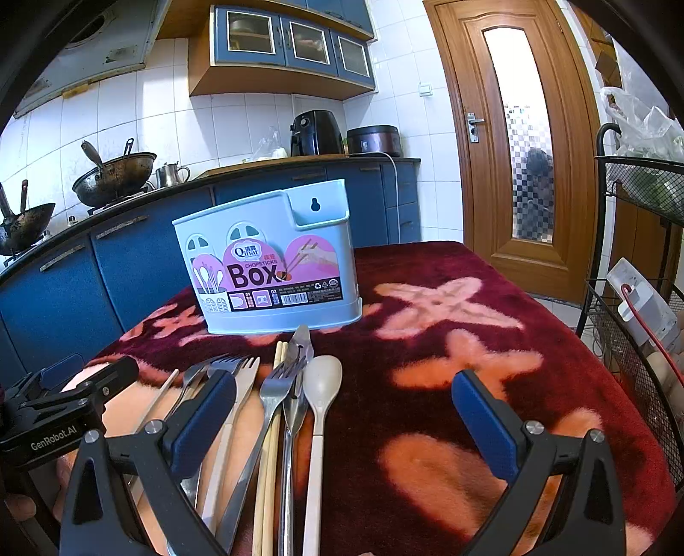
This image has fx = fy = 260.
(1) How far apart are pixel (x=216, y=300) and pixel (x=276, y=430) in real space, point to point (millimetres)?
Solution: 179 mm
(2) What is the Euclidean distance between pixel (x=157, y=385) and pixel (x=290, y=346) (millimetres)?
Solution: 135 mm
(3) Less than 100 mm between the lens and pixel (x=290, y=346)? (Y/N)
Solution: N
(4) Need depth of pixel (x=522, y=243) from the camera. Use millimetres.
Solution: 1201 mm
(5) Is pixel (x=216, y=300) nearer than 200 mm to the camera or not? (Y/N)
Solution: N
